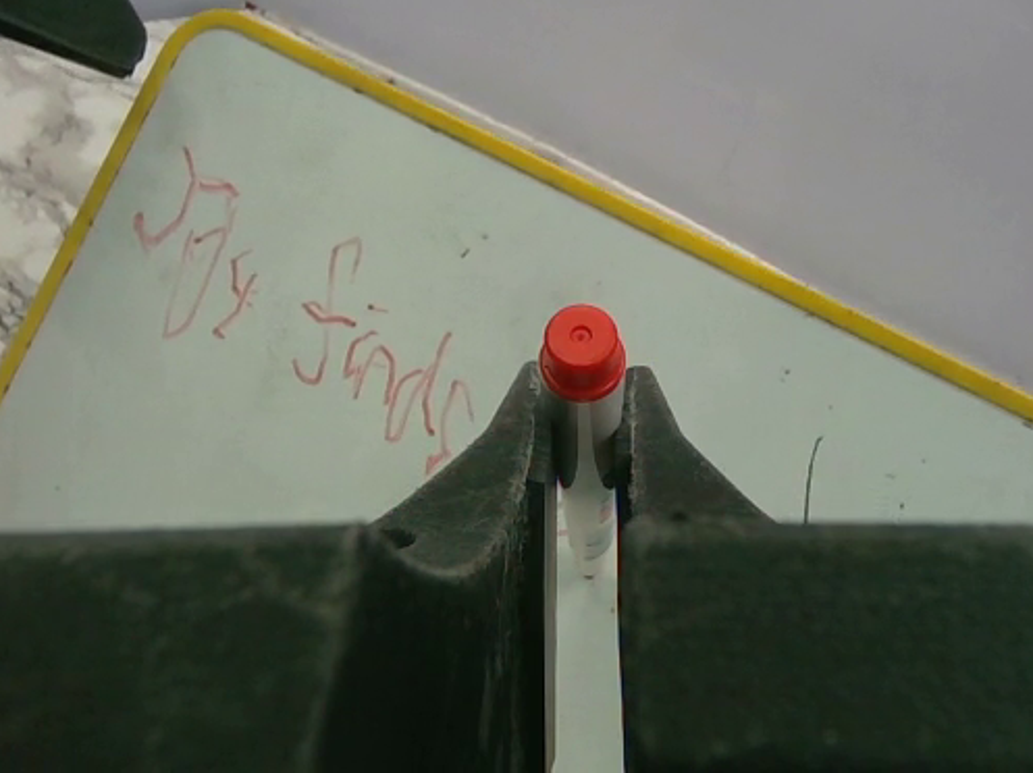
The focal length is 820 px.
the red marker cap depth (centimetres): 9.9
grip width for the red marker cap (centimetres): 1.0
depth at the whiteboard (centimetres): 23.4
